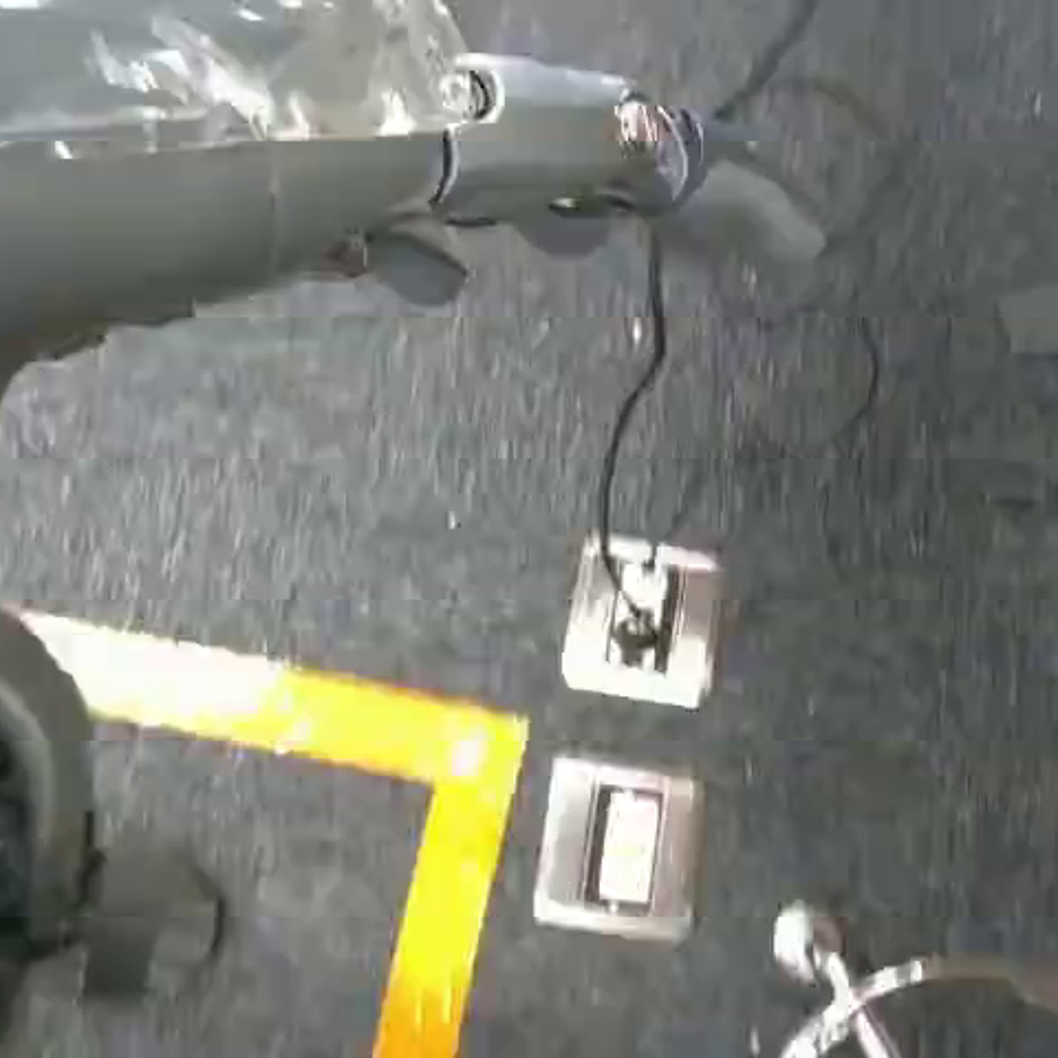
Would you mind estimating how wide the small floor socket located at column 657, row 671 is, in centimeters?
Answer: approximately 12.9 centimeters
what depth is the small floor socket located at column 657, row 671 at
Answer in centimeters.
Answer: approximately 83.1 centimeters
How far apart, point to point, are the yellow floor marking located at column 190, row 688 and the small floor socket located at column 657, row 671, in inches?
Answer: approximately 15.2 inches
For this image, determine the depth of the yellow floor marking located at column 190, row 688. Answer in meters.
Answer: approximately 0.748 meters
